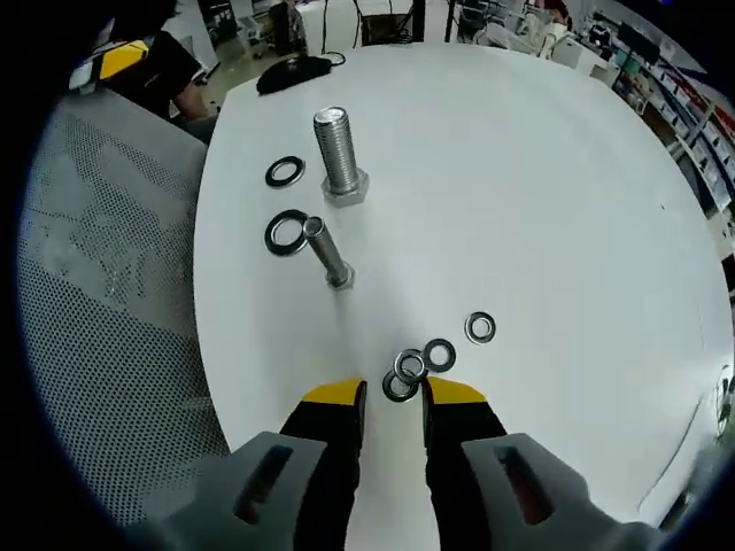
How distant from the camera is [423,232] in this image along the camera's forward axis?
0.154 metres

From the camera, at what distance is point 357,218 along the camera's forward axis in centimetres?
15.8

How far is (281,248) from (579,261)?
22.1cm

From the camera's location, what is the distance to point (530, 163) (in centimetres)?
17.9

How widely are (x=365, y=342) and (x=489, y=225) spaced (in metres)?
0.112

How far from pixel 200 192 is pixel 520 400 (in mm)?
313

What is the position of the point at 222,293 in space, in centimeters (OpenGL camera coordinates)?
(-11.3, -1.4, -14.2)

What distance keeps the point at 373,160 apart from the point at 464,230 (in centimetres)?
9.0

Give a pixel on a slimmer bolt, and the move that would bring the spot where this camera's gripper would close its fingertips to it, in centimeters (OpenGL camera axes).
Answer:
[326,253], offset (-3.6, 6.4, 2.6)

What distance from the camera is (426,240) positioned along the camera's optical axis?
0.497 ft

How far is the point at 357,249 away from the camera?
0.492ft

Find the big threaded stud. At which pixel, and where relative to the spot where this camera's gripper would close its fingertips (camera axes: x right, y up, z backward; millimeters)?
(337, 153), offset (-38, 123, 5)

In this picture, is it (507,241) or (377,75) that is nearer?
(507,241)

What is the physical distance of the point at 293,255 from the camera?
0.150 m

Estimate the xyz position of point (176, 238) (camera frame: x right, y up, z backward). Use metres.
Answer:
(-0.197, 0.033, -0.166)

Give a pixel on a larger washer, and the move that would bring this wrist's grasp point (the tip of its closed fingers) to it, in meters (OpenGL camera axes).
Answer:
(285,232), offset (-0.079, 0.083, -0.028)

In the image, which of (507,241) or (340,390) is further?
(507,241)

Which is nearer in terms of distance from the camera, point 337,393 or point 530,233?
point 337,393

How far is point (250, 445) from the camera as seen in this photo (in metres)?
0.048

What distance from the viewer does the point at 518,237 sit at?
152 millimetres
